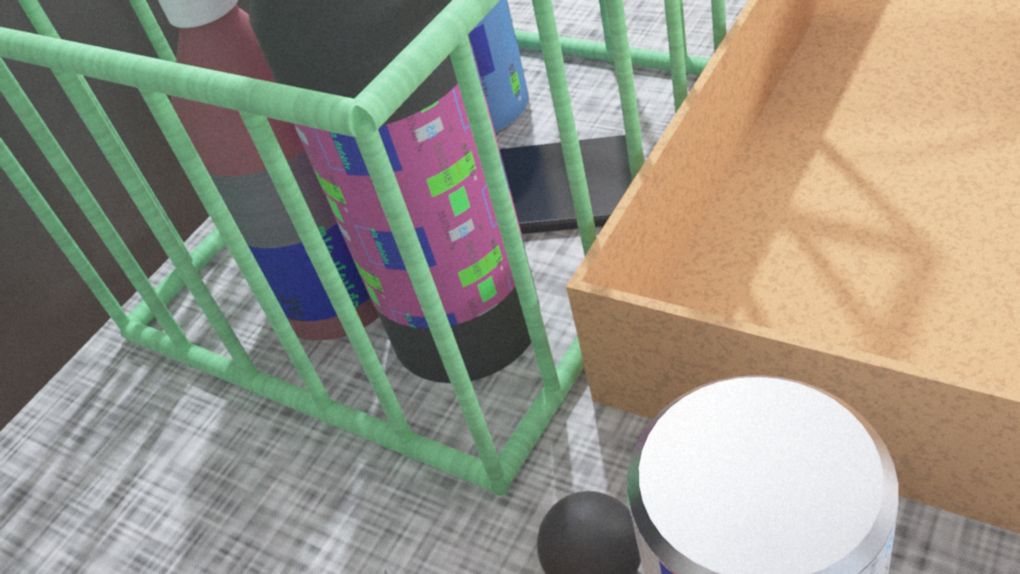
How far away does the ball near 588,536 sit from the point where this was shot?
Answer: 35.2 cm.
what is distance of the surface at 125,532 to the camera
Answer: 44.2 cm.
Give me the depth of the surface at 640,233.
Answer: 43.3 cm.
